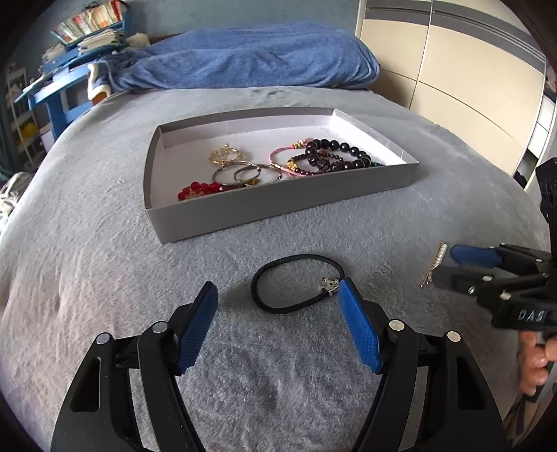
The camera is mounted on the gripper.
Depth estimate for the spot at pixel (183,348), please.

Roughly 6 centimeters

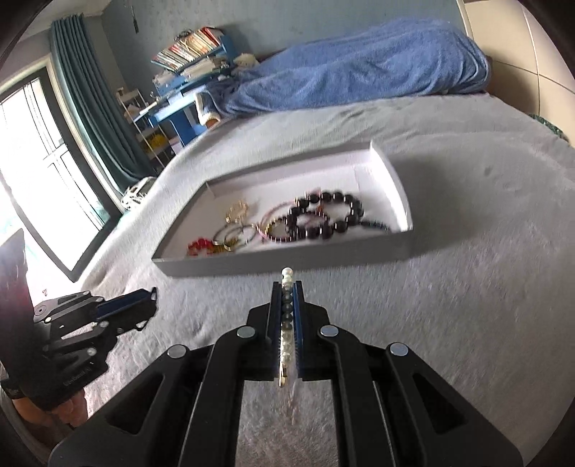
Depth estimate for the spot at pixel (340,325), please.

Roughly 15 centimeters

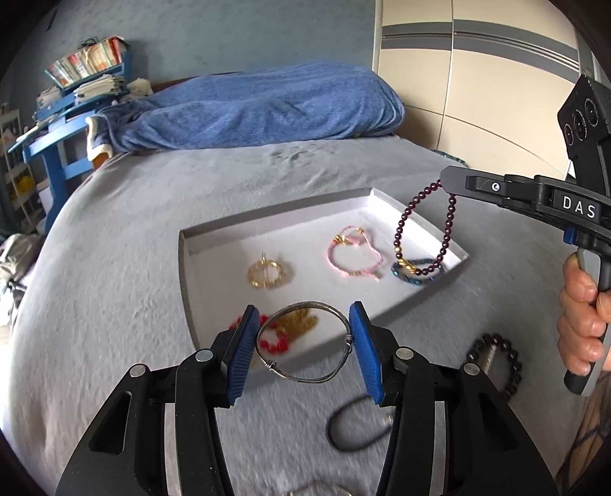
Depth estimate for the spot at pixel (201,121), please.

Roughly 73 centimeters

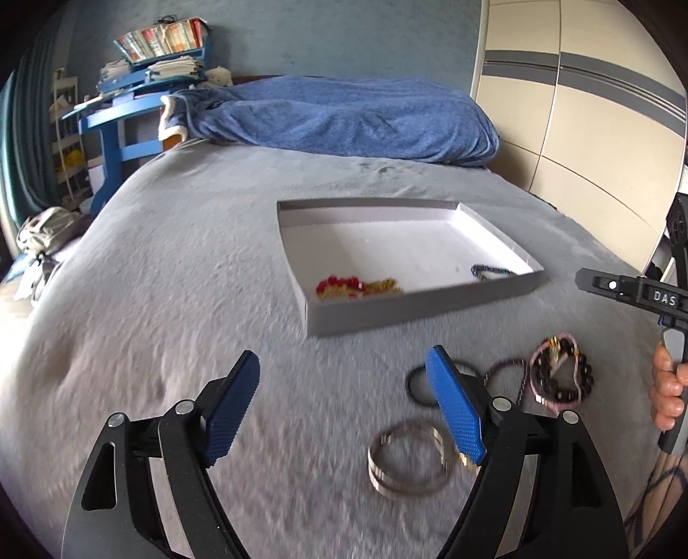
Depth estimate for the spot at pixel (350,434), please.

Roughly 14 centimeters

